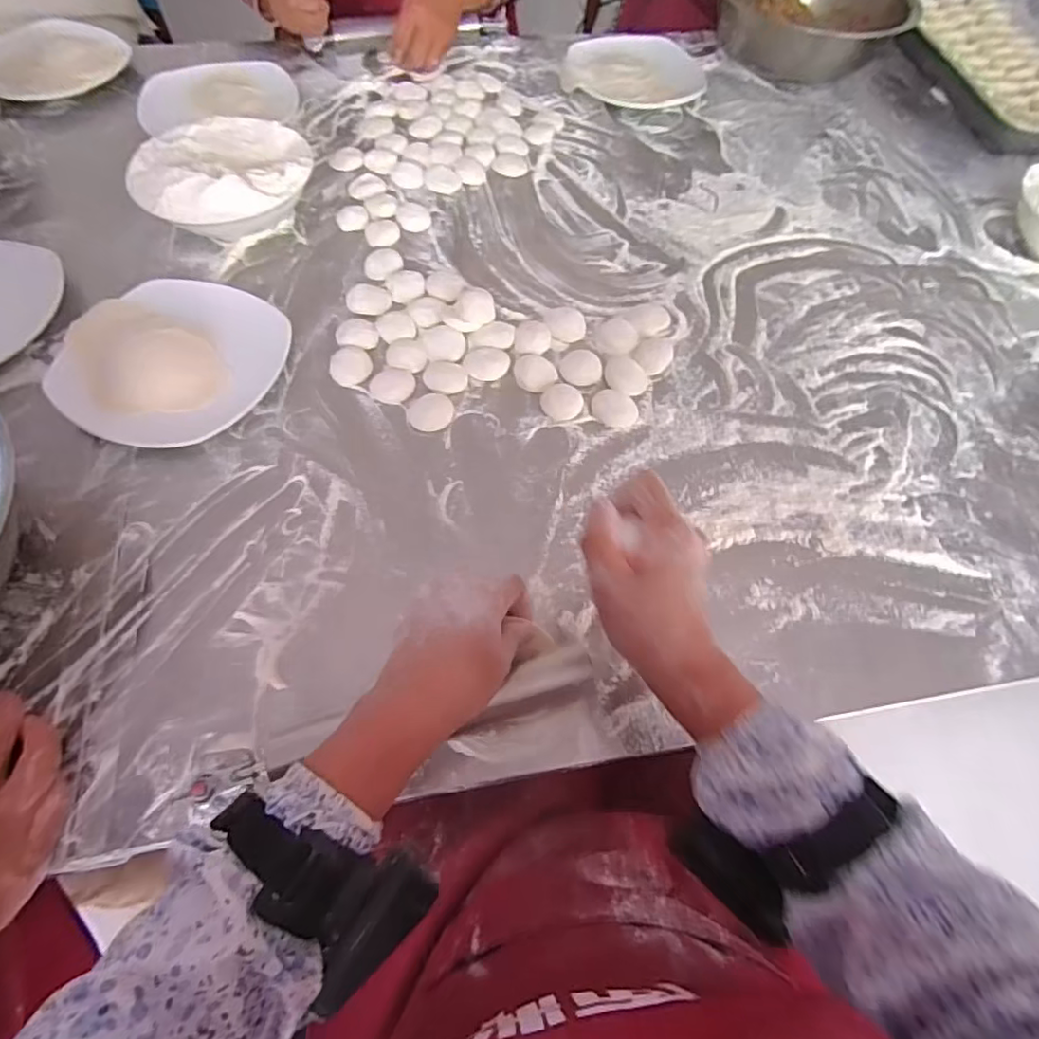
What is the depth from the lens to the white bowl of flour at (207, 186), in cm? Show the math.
Opposite edges: (124, 176), (310, 176)
Actual size parallel to the image plane ≈ 19.3 cm
Apparent size = 310 - 124 = 186 px
Focal length ≈ 570 px
Depth = focal length · actual size / apparent size = 570 · 19.3 / 186 = 59.1 cm
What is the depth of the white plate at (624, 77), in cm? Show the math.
Opposite edges: (560, 74), (705, 75)
Actual size parallel to the image plane ≈ 20.6 cm
Apparent size = √((705 - 560)² + (75 - 74)²) = 145 px
Depth = focal length · actual size / apparent size = 570 · 20.6 / 145 = 81.0 cm
